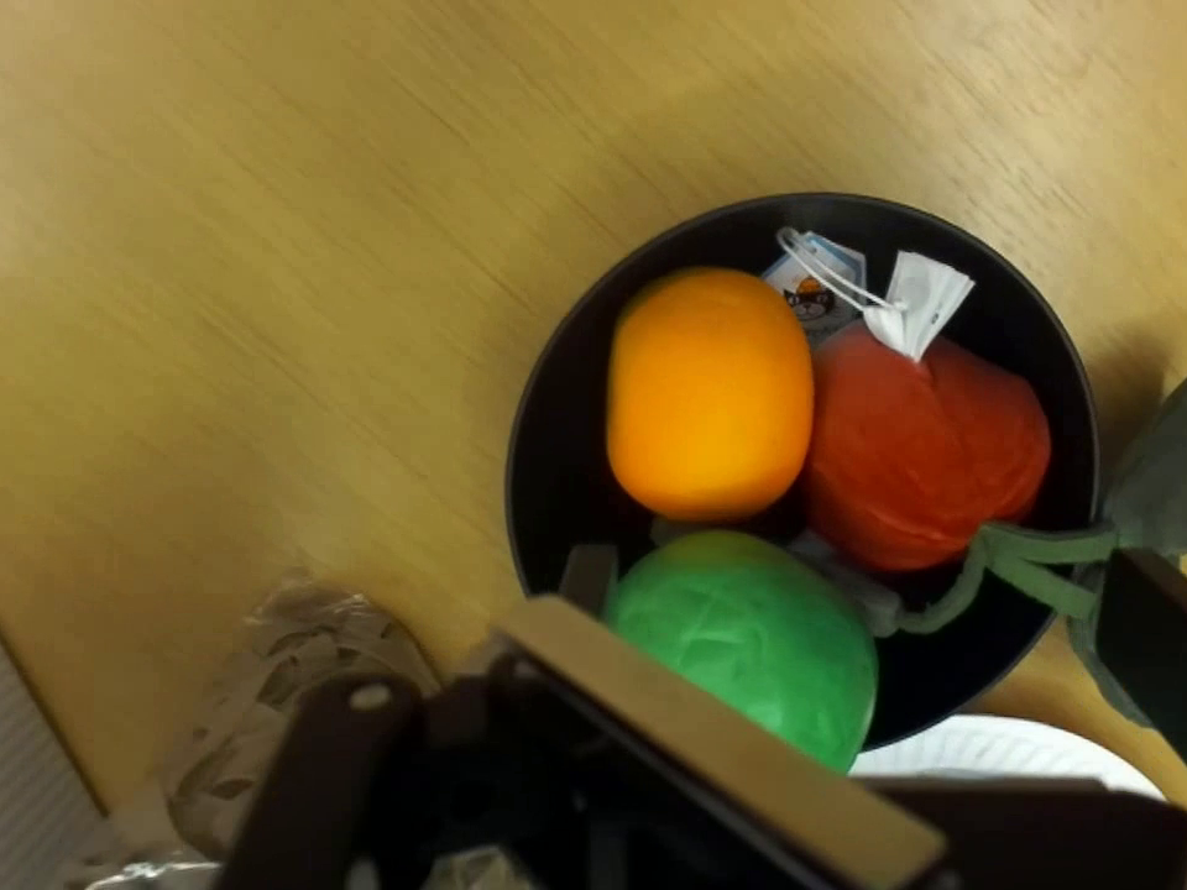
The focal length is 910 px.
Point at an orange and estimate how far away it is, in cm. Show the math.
Position in the image: (712, 368)
Opposite edges: (710, 268), (710, 521)
Span in the image = 521 − 268 = 253 px
True span ≈ 7.1 cm
Distance = focal length × true span ÷ span in the image = 910 × 7.1 ÷ 253 = 25.5 cm
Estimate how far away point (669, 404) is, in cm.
24.3
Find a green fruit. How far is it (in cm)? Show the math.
Position in the image: (722, 607)
Opposite edges: (644, 557), (873, 702)
Span in the image = √((873 − 644)² + (702 − 557)²) = 271 px
True span ≈ 6.9 cm
Distance = focal length × true span ÷ span in the image = 910 × 6.9 ÷ 271 = 23.2 cm
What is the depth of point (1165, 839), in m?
0.09
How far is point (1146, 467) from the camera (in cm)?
27.4
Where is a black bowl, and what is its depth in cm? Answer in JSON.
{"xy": [569, 504], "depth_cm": 28.7}
